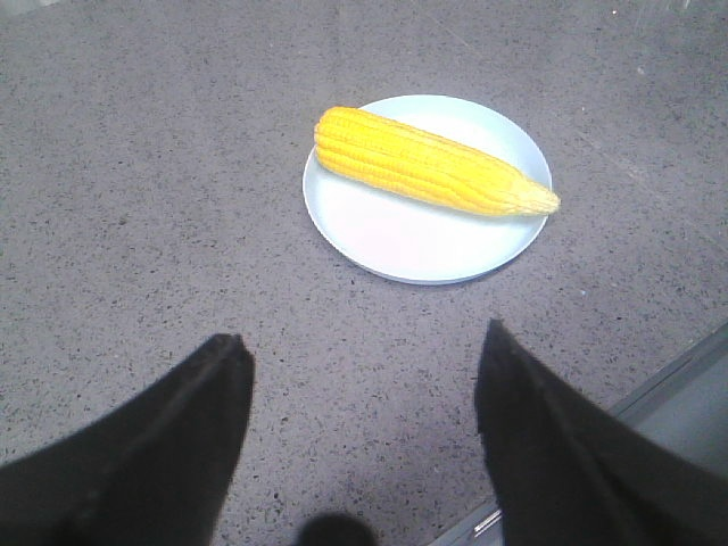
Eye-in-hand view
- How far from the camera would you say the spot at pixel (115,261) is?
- About 40.1cm.
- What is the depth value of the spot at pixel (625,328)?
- It's 36.0cm away.
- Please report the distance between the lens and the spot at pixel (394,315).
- Maybe 36.9cm.
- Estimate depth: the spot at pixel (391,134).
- 39.4cm.
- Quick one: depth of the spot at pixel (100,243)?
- Looks like 41.0cm.
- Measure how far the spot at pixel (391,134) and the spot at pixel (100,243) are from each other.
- Somewhere around 22.6cm.
